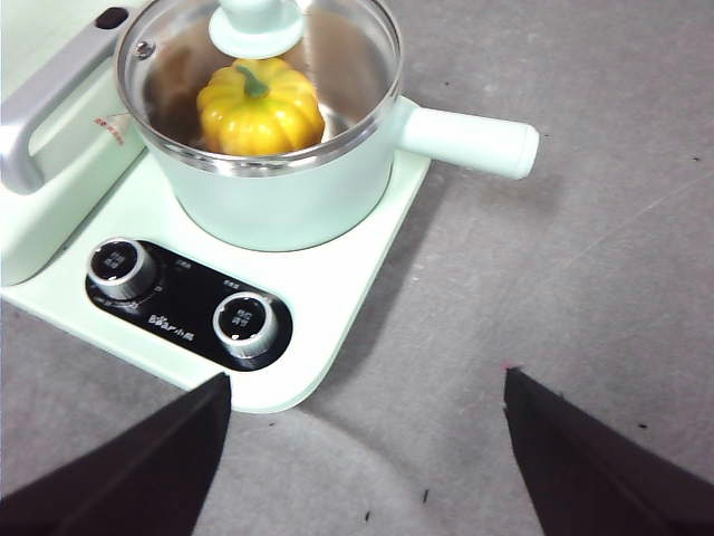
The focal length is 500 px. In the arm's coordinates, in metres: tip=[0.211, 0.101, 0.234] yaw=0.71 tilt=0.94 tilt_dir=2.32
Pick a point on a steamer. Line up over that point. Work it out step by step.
Steamer: pixel (280, 195)
Where the gripper would land: (382, 507)
Gap right in the picture ≈ -0.051 m
Gap up in the picture ≈ 0.135 m
Picture right, in the arm's axes = (cos(yaw), sin(yaw)) = (cos(0.71), sin(0.71)) = (0.758, 0.652)
Picture up, in the arm's axes = (-sin(yaw), cos(yaw)) = (-0.652, 0.758)
Move = gap right × picture right + gap up × picture up = -0.051 × (0.758, 0.652) + 0.135 × (-0.652, 0.758) = (-0.127, 0.069) m
New position = tip + move = (0.211, 0.101) + (-0.127, 0.069) = (0.084, 0.170) m
Distance to move = √((-0.127)² + 0.069²) = 0.145 m
Lined up before moving (within 0.02 m)? 0.145 ≥ 0.02, so no
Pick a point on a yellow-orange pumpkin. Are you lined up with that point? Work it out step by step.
Yellow-orange pumpkin: pixel (259, 106)
Where the gripper would land: (382, 507)
Gap right in the picture ≈ -0.072 m
Gap up in the picture ≈ 0.212 m
Picture right, in the arm's axes = (cos(yaw), sin(yaw)) = (cos(0.71), sin(0.71)) = (0.758, 0.652)
Picture up, in the arm's axes = (-sin(yaw), cos(yaw)) = (-0.652, 0.758)
Move = gap right × picture right + gap up × picture up = -0.072 × (0.758, 0.652) + 0.212 × (-0.652, 0.758) = (-0.193, 0.114) m
New position = tip + move = (0.211, 0.101) + (-0.193, 0.114) = (0.018, 0.215) m
Distance to move = √((-0.193)² + 0.114²) = 0.224 m
Lined up (within 0.02 m)? 0.224 ≥ 0.02, so no
